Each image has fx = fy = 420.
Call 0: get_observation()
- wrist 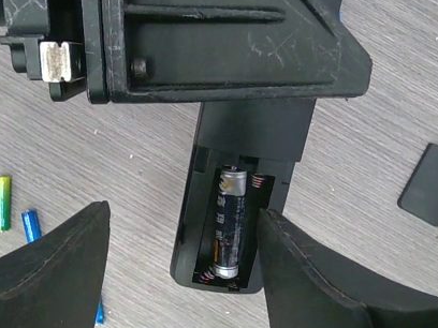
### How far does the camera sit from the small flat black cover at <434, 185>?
33.4 centimetres

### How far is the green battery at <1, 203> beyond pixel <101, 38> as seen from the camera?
21.0 centimetres

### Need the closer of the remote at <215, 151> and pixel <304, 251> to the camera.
pixel <304, 251>

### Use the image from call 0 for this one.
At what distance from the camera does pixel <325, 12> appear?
12.6 centimetres

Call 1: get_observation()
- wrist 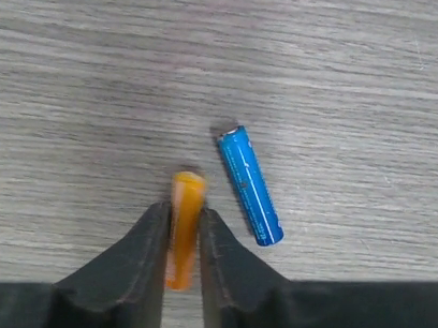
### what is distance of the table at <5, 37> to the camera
13.1 centimetres

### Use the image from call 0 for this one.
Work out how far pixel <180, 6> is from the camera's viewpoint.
11.6 centimetres

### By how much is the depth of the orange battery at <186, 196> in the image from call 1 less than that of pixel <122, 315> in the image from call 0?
18.4 centimetres

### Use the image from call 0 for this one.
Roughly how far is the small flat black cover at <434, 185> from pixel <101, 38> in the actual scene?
30.4 centimetres

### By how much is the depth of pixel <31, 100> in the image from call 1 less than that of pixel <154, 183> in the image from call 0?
19.3 centimetres

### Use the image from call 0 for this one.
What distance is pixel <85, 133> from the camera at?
32.8 centimetres

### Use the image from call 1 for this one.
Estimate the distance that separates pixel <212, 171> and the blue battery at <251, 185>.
1.5 centimetres

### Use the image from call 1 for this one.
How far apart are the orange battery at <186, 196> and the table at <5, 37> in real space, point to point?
7.9 centimetres

